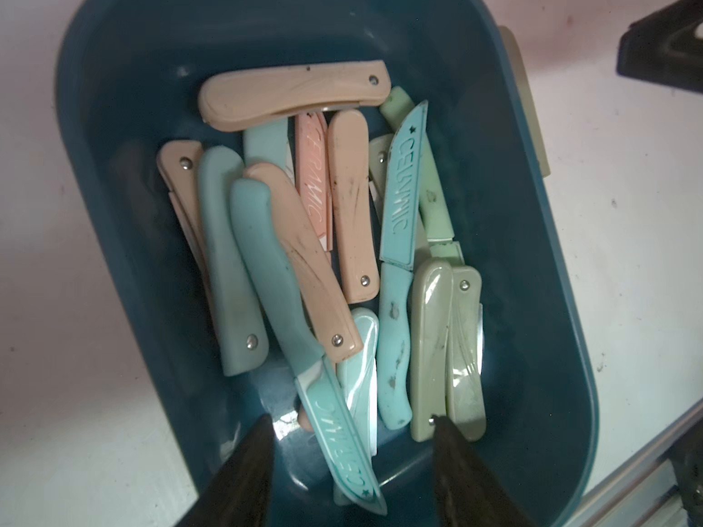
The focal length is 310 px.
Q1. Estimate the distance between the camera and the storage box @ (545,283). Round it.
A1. about 14 centimeters

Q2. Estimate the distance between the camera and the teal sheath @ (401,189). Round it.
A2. about 17 centimeters

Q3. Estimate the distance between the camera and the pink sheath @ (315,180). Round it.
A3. about 16 centimeters

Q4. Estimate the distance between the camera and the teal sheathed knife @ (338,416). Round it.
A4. about 15 centimeters

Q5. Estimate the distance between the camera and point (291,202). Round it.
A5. about 15 centimeters

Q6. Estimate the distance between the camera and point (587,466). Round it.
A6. about 14 centimeters

